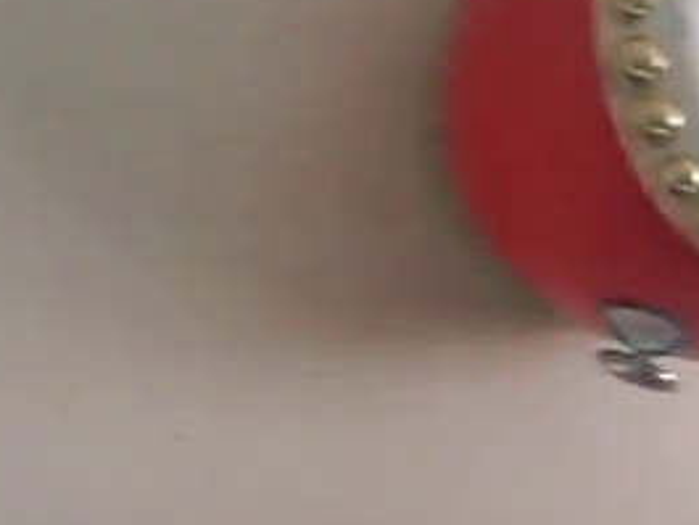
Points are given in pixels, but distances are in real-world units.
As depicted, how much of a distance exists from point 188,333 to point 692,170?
0.131 m

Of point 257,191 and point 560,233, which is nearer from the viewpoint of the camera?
point 560,233

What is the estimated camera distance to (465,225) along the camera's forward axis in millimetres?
349

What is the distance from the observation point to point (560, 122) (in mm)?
264

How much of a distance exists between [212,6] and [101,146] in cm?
4.7

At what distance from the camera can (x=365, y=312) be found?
33.6 centimetres

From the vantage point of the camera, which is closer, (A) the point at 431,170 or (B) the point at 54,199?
(B) the point at 54,199

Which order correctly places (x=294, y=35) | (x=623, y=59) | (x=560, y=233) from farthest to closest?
(x=294, y=35) → (x=560, y=233) → (x=623, y=59)

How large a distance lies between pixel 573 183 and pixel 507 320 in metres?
0.089

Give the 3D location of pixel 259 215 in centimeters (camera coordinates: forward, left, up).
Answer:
(33.0, 2.3, 1.2)

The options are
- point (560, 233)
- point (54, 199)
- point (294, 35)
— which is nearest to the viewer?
point (560, 233)

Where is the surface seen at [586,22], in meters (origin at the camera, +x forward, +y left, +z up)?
(0.257, -0.046, 0.047)

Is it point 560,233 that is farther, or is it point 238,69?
point 238,69

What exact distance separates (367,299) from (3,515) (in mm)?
105

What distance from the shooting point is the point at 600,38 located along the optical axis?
0.836ft

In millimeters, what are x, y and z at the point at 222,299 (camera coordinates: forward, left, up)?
(324, 32, -9)

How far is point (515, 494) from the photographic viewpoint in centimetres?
34.4

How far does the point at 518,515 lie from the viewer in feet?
1.128

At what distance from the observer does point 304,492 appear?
0.325 meters

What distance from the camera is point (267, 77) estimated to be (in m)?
0.336

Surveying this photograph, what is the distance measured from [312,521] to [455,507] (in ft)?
0.129

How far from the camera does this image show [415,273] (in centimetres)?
34.2

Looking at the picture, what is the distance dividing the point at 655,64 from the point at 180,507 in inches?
6.03
